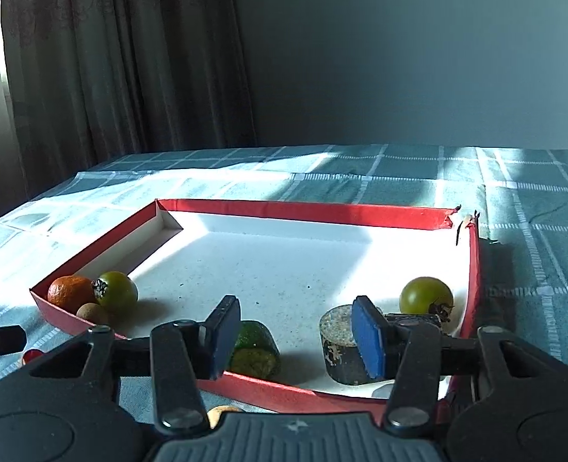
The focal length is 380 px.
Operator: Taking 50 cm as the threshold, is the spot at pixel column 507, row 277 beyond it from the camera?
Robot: No
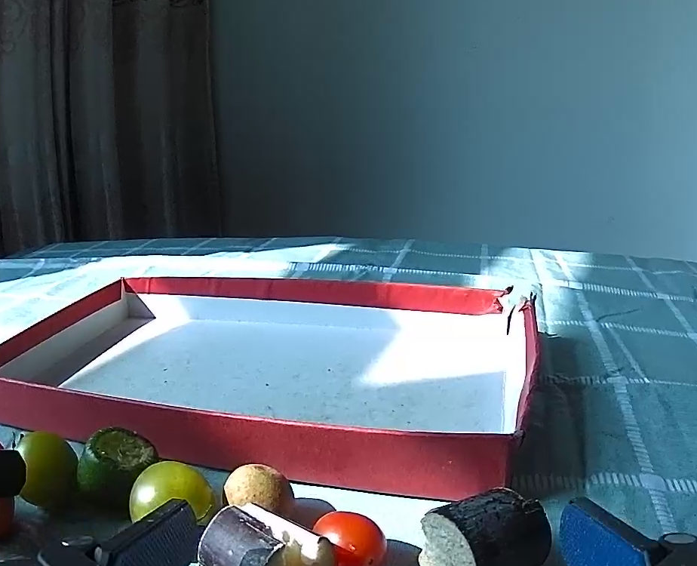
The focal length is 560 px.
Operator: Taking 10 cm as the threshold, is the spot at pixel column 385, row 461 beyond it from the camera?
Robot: Yes
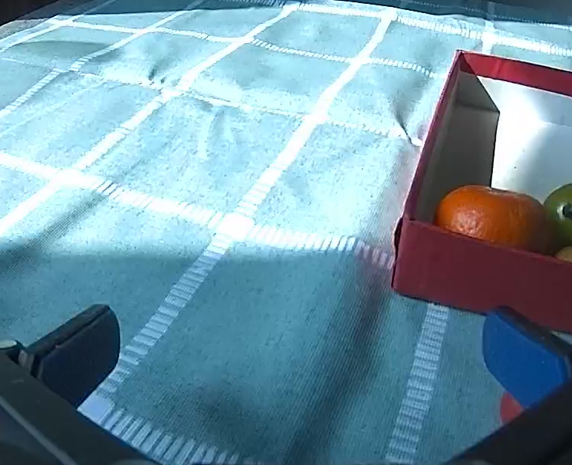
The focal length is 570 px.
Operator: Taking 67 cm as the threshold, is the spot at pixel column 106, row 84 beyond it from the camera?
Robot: No
